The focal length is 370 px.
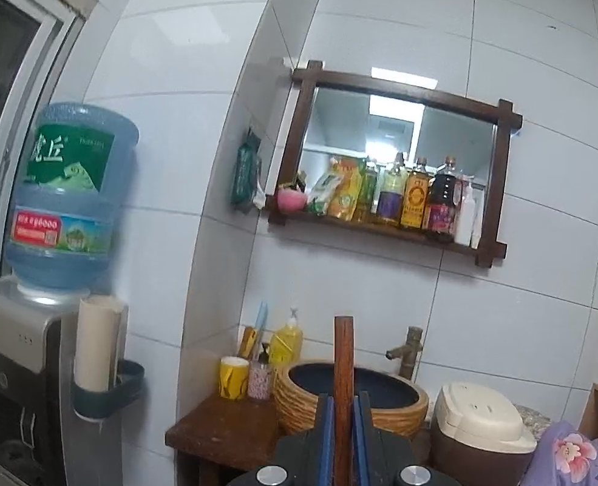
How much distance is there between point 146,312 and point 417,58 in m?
1.178

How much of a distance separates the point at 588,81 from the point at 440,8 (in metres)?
0.651

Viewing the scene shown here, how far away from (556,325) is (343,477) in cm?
126.1

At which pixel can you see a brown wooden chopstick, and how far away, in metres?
(343, 351), 0.118 metres

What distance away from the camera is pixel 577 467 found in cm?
54.5

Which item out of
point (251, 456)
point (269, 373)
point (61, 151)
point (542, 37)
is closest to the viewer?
point (61, 151)

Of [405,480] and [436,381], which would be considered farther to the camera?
[436,381]

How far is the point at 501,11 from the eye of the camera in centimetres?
113.3

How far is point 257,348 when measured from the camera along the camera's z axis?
1117 millimetres

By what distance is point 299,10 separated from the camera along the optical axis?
3.580 feet

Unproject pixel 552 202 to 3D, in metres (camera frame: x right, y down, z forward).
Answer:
(0.844, -0.173, 1.052)

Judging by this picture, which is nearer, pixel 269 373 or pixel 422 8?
pixel 269 373

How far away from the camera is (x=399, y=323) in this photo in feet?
3.629

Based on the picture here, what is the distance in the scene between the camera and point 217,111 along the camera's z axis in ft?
2.715

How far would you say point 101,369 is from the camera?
0.603 meters

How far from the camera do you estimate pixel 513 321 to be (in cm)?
104.4

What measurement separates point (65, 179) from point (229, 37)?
522 mm

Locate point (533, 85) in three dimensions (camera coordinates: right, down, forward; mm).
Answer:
(826, -628, 1092)
